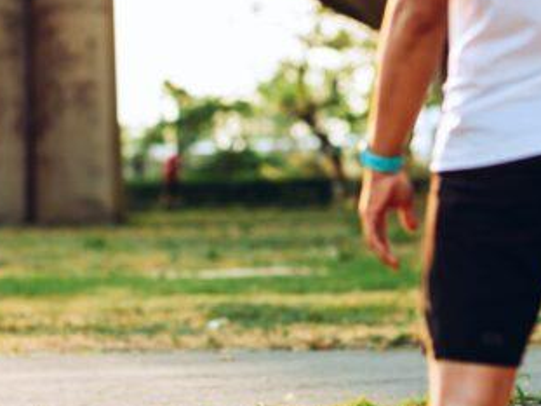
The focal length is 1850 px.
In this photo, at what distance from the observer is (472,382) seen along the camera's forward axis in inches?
138

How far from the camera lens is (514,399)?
24.4ft

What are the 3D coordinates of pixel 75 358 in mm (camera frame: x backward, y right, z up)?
(-10408, -1097, -872)

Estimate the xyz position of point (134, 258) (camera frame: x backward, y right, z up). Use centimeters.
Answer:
(-2236, -164, -67)

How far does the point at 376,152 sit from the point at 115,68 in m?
29.6

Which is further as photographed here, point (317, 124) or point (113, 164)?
point (317, 124)

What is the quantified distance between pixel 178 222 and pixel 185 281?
1933 centimetres

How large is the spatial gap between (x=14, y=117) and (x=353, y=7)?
6.60 m

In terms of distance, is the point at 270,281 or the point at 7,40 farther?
the point at 7,40

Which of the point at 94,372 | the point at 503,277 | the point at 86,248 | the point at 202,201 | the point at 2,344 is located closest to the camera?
the point at 503,277

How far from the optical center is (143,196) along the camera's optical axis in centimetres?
4994

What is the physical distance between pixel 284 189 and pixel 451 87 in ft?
150

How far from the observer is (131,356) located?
1043 centimetres

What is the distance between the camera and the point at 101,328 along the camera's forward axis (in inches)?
491

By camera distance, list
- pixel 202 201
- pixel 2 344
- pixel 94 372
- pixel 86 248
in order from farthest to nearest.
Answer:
1. pixel 202 201
2. pixel 86 248
3. pixel 2 344
4. pixel 94 372

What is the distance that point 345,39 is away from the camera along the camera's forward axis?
159 ft

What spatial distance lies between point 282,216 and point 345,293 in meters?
24.0

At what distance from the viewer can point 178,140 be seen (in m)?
54.0

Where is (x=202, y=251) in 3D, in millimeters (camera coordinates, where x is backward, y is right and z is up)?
(-24024, -881, -632)

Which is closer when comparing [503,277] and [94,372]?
[503,277]

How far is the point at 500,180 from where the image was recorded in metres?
3.49

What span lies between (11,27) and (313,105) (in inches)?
717

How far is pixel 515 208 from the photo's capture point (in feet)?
11.4
